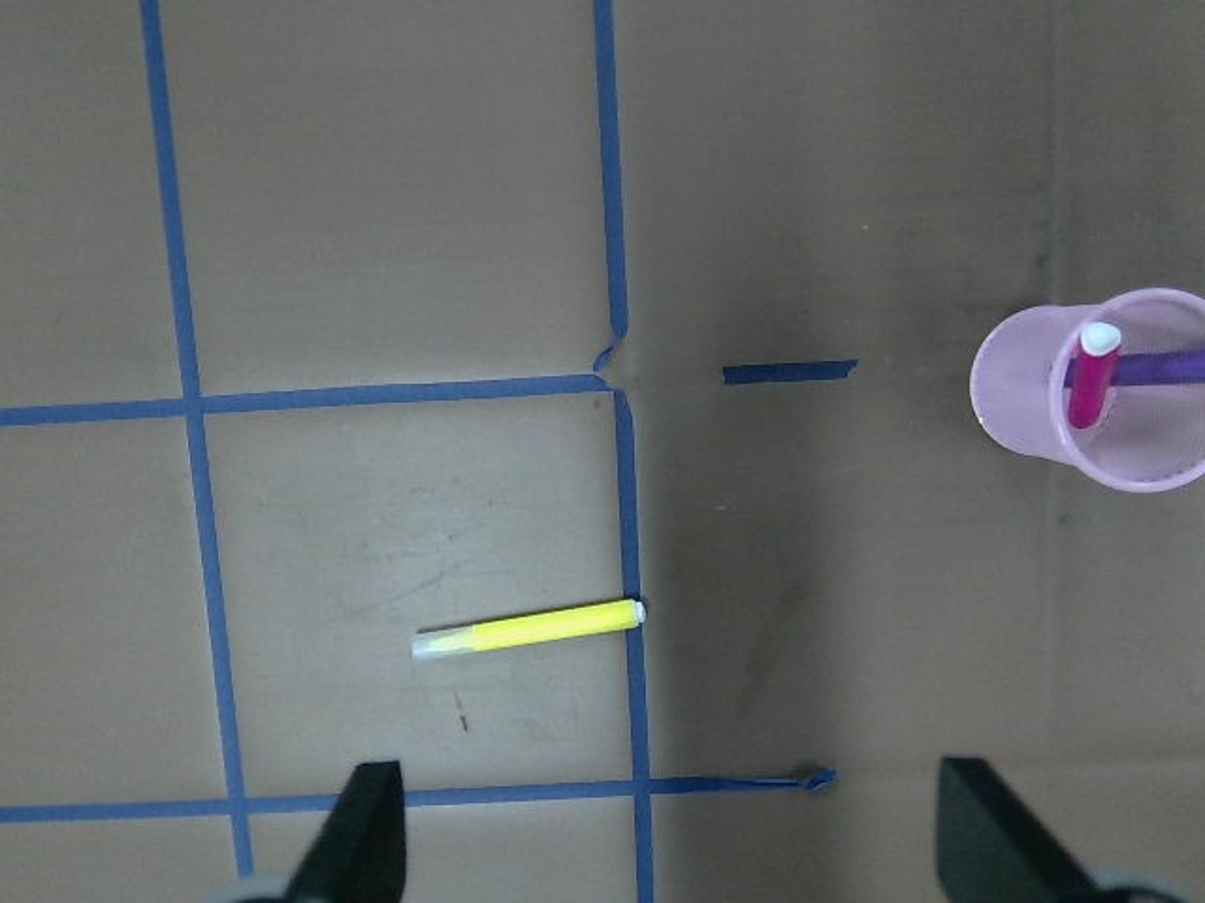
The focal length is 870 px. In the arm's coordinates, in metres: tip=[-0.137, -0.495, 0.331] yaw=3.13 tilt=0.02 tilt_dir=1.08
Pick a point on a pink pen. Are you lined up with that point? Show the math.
Pink pen: at (1102, 337)
Where the gripper would land: (635, 483)
Offset right in the picture ≈ 0.194 m
Offset up in the picture ≈ 0.079 m
Picture right, in the arm's axes = (cos(yaw), sin(yaw)) = (cos(3.13), sin(3.13)) = (-1.000, 0.012)
Picture up, in the arm's axes = (-sin(yaw), cos(yaw)) = (-0.012, -1.000)
Move = offset right * picture right + offset up * picture up = 0.194 * (-1.000, 0.012) + 0.079 * (-0.012, -1.000) = (-0.195, -0.077) m
New position = tip + move = (-0.137, -0.495) + (-0.195, -0.077) = (-0.332, -0.572) m
Length of the move = sqrt((-0.195)^2 + (-0.077)^2) = 0.210 m
Lined up (within 0.02 m)? 0.210 >= 0.02, so no
